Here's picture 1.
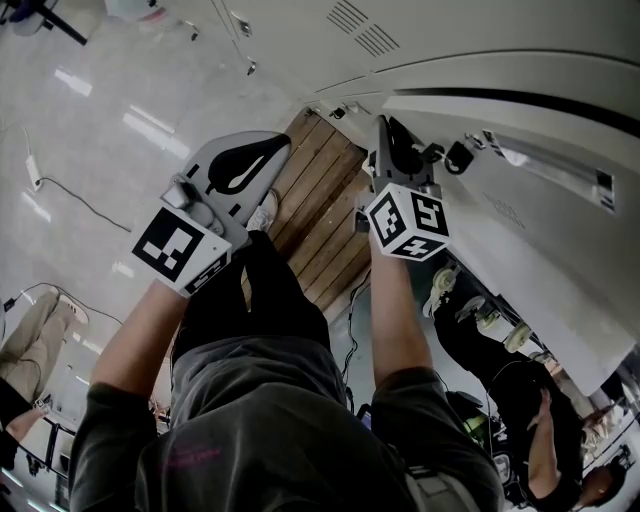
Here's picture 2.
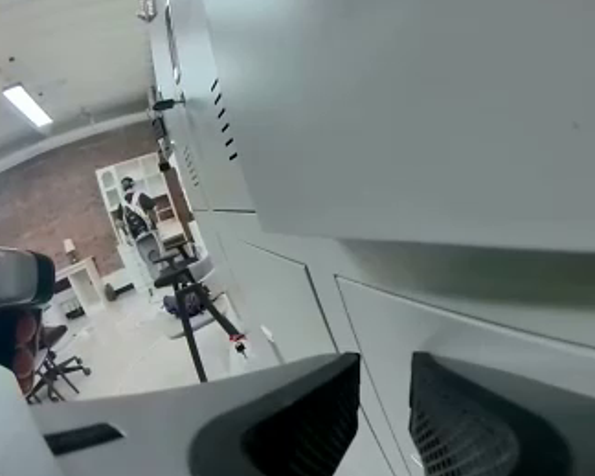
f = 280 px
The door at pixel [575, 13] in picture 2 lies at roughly 1.6 cm from the camera.
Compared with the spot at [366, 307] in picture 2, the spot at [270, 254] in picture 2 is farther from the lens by 9.9 cm.
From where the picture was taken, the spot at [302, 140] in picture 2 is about 7.8 cm away.
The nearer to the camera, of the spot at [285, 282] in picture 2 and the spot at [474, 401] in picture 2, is the spot at [474, 401] in picture 2.
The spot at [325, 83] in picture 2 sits 6.0 cm from the camera.
